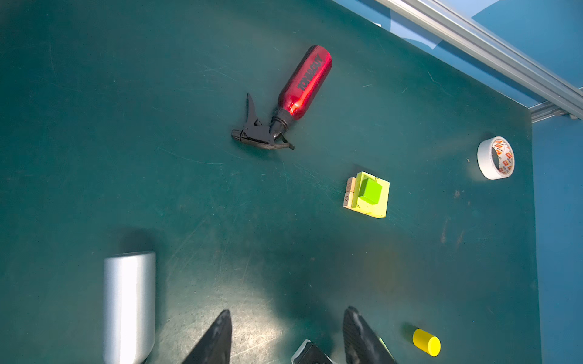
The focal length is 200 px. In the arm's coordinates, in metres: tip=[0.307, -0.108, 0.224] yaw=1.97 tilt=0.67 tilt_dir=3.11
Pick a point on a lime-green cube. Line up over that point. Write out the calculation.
Lime-green cube: at (369, 192)
Where the gripper would land: (238, 257)
Offset right in the picture ≈ 0.199 m
Offset up in the picture ≈ 0.091 m
Picture right, in the arm's axes = (cos(yaw), sin(yaw)) = (cos(1.97), sin(1.97)) = (-0.389, 0.921)
Picture up, in the arm's axes = (-sin(yaw), cos(yaw)) = (-0.921, -0.389)
Move = offset right × picture right + offset up × picture up = 0.199 × (-0.389, 0.921) + 0.091 × (-0.921, -0.389) = (-0.161, 0.148) m
New position = tip + move = (0.307, -0.108) + (-0.161, 0.148) = (0.146, 0.040) m
Length of the move = √((-0.161)² + 0.148²) = 0.219 m
Lined up before moving (within 0.02 m)? 0.219 ≥ 0.02, so no
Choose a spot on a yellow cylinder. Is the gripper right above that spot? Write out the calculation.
Yellow cylinder: at (426, 342)
Where the gripper would land: (238, 257)
Offset right in the picture ≈ 0.320 m
Offset up in the picture ≈ -0.145 m
Picture right, in the arm's axes = (cos(yaw), sin(yaw)) = (cos(1.97), sin(1.97)) = (-0.389, 0.921)
Picture up, in the arm's axes = (-sin(yaw), cos(yaw)) = (-0.921, -0.389)
Move = offset right × picture right + offset up × picture up = 0.320 × (-0.389, 0.921) + (-0.145) × (-0.921, -0.389) = (0.009, 0.351) m
New position = tip + move = (0.307, -0.108) + (0.009, 0.351) = (0.316, 0.243) m
Length of the move = √(0.009² + 0.351²) = 0.351 m
Lined up (within 0.02 m)? 0.351 ≥ 0.02, so no
